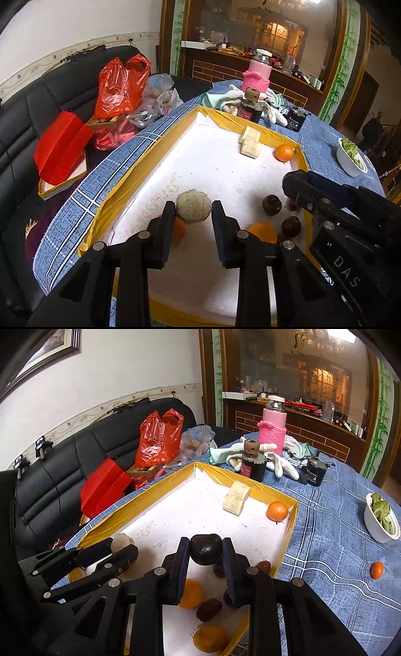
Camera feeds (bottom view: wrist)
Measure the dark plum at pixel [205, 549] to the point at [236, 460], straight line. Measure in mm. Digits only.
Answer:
301
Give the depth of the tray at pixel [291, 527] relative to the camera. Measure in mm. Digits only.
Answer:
199
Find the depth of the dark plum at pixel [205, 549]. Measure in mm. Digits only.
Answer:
113
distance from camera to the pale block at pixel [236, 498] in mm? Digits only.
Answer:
251
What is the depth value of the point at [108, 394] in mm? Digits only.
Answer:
816
